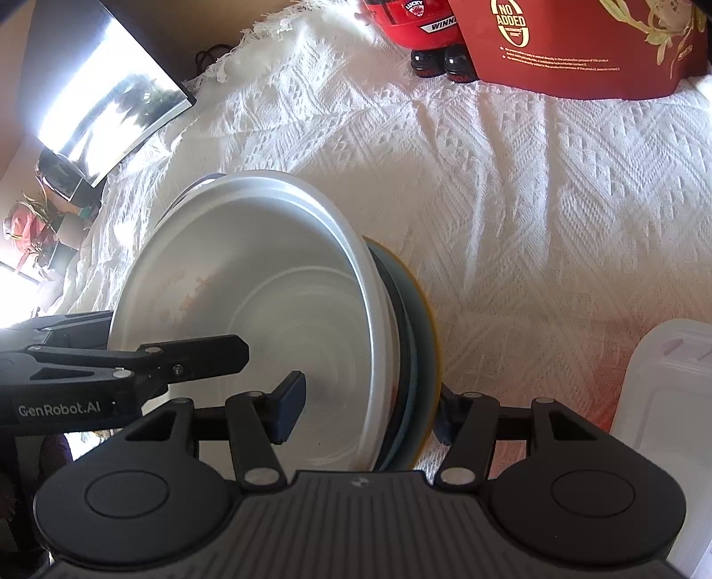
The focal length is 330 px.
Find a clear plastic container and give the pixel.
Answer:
(668, 401)

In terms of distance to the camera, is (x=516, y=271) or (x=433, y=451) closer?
(x=433, y=451)

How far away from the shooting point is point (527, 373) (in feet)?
0.506

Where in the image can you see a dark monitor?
(103, 98)

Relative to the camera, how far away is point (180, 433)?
67 mm

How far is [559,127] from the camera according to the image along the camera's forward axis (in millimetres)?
187

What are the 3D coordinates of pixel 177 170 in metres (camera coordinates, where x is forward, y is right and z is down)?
(0.405, -0.265, -0.191)

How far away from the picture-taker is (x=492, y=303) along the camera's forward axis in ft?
0.580

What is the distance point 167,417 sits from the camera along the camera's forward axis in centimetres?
7.5

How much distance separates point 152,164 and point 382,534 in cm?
65.3

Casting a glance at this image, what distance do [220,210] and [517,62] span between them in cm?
24.4

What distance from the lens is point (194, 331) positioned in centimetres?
15.3

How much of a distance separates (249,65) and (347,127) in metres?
0.222

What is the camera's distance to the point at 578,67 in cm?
15.5

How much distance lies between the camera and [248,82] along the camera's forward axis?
37.7 cm

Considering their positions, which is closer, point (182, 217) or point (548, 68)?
point (182, 217)

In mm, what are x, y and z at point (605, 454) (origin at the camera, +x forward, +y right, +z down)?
(53, 55, 34)

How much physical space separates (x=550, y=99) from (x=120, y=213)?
2.532 feet

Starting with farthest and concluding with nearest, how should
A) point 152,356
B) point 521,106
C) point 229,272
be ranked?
point 521,106, point 229,272, point 152,356

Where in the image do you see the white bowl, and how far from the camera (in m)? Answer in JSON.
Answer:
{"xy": [249, 285], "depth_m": 0.156}
